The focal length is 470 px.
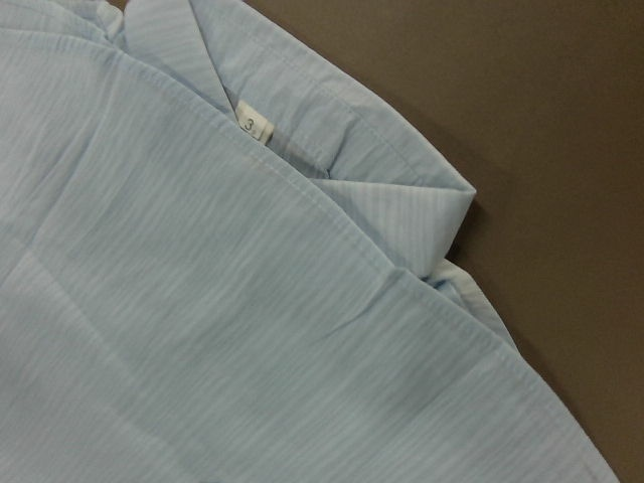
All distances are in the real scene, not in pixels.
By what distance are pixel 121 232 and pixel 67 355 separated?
89 millimetres

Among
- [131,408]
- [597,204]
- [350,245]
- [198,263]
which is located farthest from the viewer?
[131,408]

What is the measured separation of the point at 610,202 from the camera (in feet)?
0.64

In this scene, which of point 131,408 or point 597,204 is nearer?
point 597,204

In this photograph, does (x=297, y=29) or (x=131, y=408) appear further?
(x=131, y=408)

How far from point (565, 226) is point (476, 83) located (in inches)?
2.93

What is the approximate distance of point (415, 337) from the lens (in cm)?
22.1

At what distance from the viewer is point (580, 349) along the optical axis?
0.20 meters

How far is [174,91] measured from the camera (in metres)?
0.25

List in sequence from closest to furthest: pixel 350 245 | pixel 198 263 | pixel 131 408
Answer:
pixel 350 245
pixel 198 263
pixel 131 408

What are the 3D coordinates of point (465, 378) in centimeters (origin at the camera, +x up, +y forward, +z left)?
(-6.5, 21.6, -6.6)

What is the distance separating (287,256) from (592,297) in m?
0.14

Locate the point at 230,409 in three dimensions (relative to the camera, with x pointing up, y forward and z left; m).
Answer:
(-0.094, 0.259, 0.051)

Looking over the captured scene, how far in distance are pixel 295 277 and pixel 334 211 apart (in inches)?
1.57

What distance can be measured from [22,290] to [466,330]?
27.0 cm

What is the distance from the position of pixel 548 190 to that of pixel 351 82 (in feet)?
0.34

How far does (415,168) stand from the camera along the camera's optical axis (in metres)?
0.22

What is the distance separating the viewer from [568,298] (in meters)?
0.20

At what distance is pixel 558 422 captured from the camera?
206mm

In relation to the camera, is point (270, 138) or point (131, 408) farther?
point (131, 408)

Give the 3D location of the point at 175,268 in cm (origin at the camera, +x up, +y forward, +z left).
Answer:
(-1.6, 26.1, 8.3)

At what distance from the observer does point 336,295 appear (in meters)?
0.23

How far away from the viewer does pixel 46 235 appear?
0.29 m
